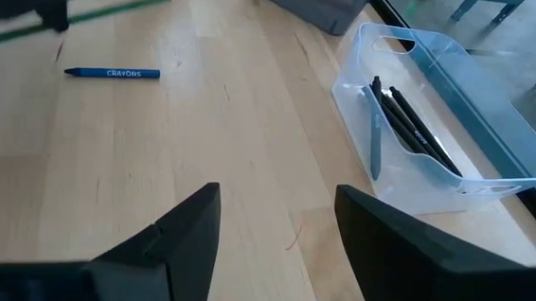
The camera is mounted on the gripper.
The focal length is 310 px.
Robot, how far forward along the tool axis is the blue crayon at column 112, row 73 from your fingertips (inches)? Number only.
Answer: 8.5
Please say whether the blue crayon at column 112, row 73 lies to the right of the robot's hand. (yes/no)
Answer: no
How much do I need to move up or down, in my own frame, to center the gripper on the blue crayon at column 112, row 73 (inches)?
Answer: 0.7 up
